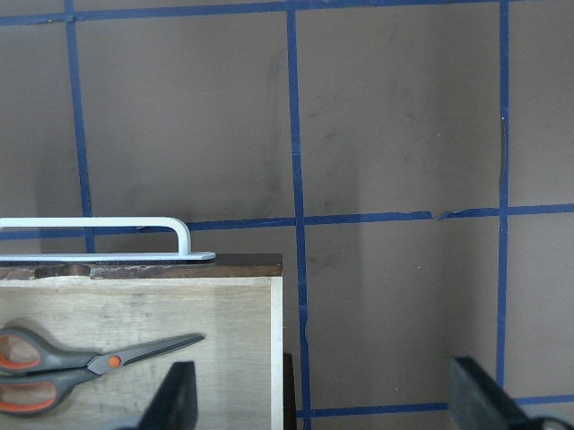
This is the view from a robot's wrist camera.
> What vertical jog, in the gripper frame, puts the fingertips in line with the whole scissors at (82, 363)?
You'd move 3.6 inches down.
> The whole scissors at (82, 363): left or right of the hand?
Pretty sure it's left.
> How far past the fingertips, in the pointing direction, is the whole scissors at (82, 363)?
Around 7.8 inches forward.
